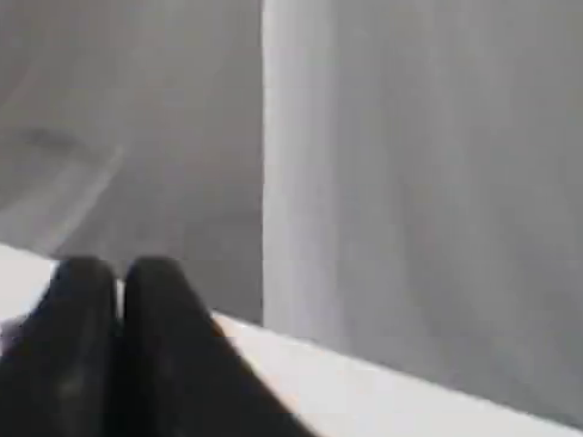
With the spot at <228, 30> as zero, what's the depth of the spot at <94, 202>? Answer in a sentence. The front-to-back separation from the spot at <228, 30> back to the spot at <94, 202> is 26 cm.
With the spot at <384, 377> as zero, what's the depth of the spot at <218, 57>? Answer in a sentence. The front-to-back separation from the spot at <384, 377> back to the spot at <218, 57> is 73 cm.
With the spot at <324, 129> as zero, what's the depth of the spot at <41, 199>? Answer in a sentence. The front-to-back separation from the spot at <324, 129> back to the spot at <41, 199> is 30 cm.
